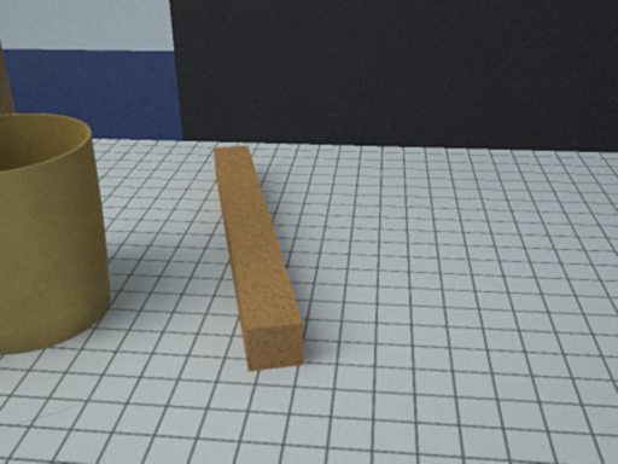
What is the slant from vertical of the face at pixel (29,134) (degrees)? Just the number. 0
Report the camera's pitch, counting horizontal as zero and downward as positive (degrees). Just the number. 27
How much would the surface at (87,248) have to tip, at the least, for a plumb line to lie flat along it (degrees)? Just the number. 2
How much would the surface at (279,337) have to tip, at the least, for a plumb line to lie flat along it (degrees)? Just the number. 0
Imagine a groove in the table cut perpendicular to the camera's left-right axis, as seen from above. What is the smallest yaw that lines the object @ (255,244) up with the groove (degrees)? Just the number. 10
